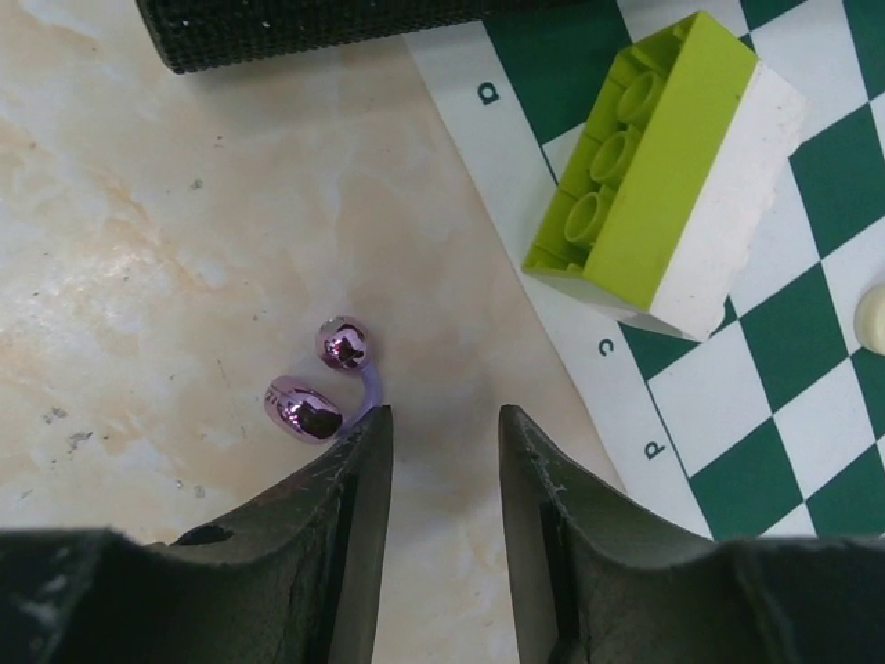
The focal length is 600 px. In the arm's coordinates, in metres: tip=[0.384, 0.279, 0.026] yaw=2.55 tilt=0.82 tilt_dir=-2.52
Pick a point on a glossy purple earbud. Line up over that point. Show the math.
Glossy purple earbud: pixel (299, 408)
Going straight down, the gripper lands at: (434, 410)
Error right in the image: about -0.034 m
Error up in the image: about 0.004 m
Image right, in the arm's axes = (cos(yaw), sin(yaw)) = (cos(2.55), sin(2.55)) = (-0.830, 0.558)
Image up, in the arm's axes = (-sin(yaw), cos(yaw)) = (-0.558, -0.830)
Move = error right * image right + error up * image up = -0.034 * (-0.830, 0.558) + 0.004 * (-0.558, -0.830) = (0.026, -0.022) m
New position = tip + move = (0.384, 0.279) + (0.026, -0.022) = (0.410, 0.257) m
Length of the move = sqrt(0.026^2 + (-0.022)^2) = 0.034 m
Lined up before the move (within 0.02 m)? 0.034 >= 0.02, so no
